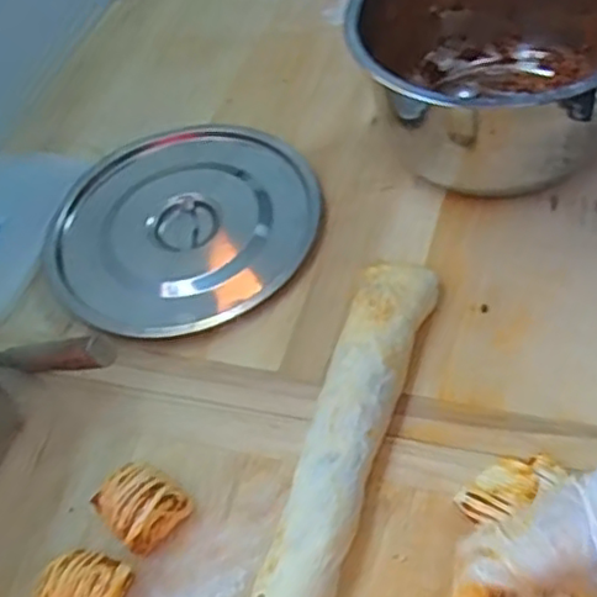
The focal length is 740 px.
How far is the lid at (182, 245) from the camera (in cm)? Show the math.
Edges: (49, 233), (317, 231)
Physical size ≈ 28.9 cm
Size in the image = √((317 − 49)² + (233 − 231)²) = 268 px
Distance from the camera = focal length × physical size / size in the image = 740 × 28.9 / 268 = 79.8 cm
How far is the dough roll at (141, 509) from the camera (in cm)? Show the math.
Edges: (111, 475), (170, 534)
Physical size ≈ 6.8 cm
Size in the image = √((170 − 111)² + (534 − 475)²) = 83 px
Distance from the camera = focal length × physical size / size in the image = 740 × 6.8 / 83 = 60.6 cm
